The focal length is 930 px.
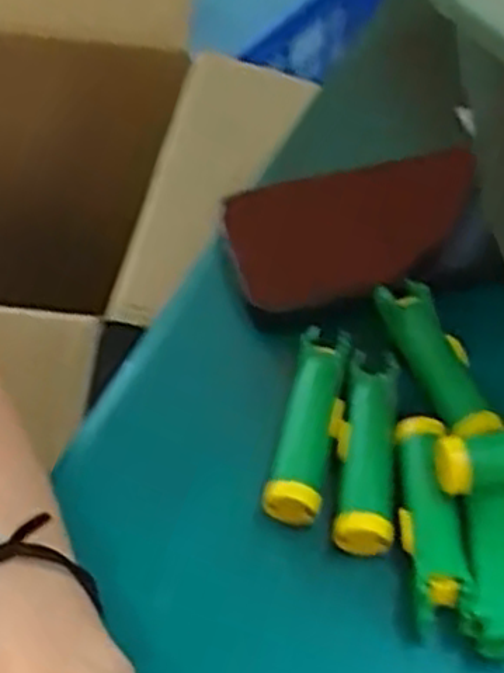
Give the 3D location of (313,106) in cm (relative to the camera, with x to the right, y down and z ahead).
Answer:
(5.8, -19.9, 88.2)

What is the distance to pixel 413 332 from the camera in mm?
379

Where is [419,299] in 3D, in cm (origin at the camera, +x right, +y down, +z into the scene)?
(6.8, -1.4, 38.3)

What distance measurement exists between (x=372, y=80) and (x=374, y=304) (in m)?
0.448

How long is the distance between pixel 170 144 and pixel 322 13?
1.836 ft

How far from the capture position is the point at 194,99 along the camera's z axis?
38.77 inches

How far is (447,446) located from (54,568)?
0.446 feet

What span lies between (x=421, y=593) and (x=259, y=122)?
70.8 cm

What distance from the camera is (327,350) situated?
366mm

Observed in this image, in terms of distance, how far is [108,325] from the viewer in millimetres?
726

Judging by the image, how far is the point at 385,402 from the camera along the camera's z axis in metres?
0.355

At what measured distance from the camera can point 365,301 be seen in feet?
1.286

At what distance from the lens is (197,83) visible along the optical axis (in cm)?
96.7

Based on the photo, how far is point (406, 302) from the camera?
0.383 m

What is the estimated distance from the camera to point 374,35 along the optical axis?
760 millimetres

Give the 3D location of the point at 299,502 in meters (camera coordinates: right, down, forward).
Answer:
(0.017, 0.059, 0.327)
